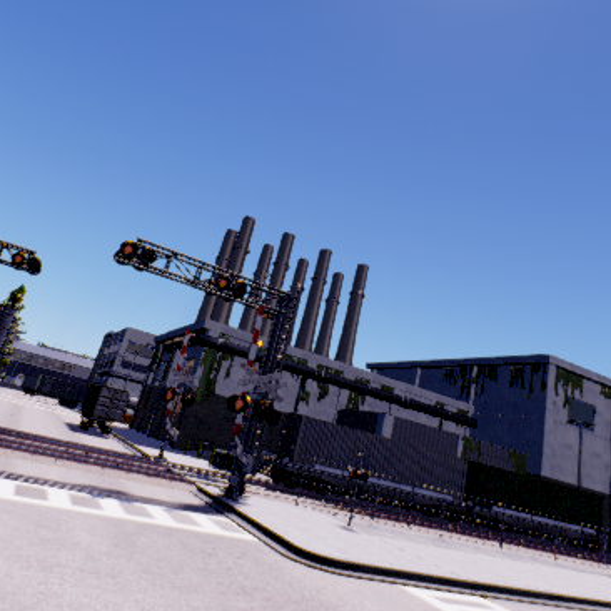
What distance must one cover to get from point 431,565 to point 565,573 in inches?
420

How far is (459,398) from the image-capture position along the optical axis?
61593mm

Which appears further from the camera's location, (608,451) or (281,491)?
(608,451)

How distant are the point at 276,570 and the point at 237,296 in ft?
40.9

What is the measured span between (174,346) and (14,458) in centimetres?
3219

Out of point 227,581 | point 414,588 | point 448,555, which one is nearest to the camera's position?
point 227,581

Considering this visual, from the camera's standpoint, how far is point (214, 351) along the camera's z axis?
47366mm

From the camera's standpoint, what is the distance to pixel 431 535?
28450mm

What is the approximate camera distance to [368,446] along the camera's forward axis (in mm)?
33130

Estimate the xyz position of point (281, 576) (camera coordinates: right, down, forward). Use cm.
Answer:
(-51, 586, 1250)

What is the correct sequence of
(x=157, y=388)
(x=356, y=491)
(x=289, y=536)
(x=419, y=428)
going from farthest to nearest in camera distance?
(x=157, y=388) → (x=419, y=428) → (x=356, y=491) → (x=289, y=536)

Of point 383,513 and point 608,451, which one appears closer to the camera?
point 383,513

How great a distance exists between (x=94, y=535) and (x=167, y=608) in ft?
13.5

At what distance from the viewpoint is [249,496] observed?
2305cm

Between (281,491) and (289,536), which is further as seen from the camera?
(281,491)

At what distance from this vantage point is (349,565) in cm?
1465

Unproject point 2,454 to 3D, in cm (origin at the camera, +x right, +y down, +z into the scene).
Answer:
(-1086, 528, 2026)

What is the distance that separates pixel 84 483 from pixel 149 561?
866 centimetres

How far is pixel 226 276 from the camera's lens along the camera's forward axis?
919 inches

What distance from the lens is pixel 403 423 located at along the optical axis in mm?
45920

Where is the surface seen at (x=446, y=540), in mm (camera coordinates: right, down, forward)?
(7002, 11445, 27804)

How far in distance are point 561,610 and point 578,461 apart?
112ft

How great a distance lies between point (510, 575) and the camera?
64.1 feet
